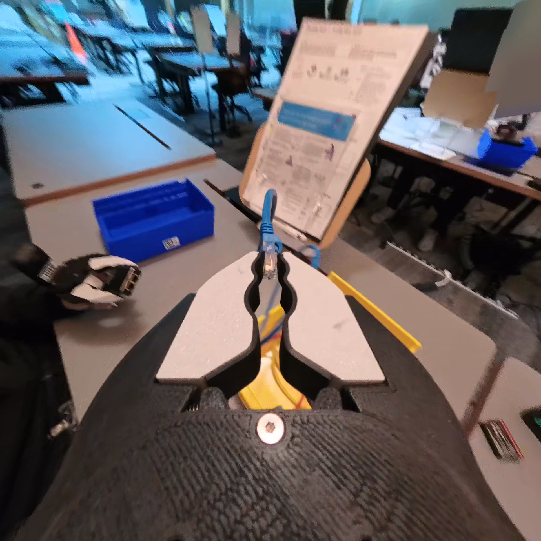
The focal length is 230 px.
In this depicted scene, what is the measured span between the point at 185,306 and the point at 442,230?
231.4 centimetres

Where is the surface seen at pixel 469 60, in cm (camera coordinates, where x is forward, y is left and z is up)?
(105.3, -92.3, 97.4)

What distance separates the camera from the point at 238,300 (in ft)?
0.300

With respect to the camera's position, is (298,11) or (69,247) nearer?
(69,247)

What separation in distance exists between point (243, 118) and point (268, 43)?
215.7 cm

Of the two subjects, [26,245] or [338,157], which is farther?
[338,157]

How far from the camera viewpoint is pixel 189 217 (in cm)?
61.9

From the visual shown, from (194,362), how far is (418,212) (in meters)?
2.592

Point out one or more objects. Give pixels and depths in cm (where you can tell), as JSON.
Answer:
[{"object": "blue bin", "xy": [152, 216], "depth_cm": 76.2}, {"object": "switch", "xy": [124, 281], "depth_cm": 41.4}, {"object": "blue ethernet cord", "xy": [268, 222]}]

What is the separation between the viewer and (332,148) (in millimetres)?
519

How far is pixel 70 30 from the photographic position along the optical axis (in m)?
4.609

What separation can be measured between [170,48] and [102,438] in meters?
4.899

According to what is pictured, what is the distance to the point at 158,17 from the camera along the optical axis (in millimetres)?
4526

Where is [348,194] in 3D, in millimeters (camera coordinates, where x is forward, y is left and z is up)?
(514, -176, 173)

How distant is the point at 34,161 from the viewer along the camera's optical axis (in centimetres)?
94.7

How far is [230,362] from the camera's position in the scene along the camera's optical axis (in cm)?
6.8

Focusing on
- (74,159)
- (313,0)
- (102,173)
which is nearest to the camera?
(102,173)

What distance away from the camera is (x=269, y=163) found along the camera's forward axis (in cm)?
62.3
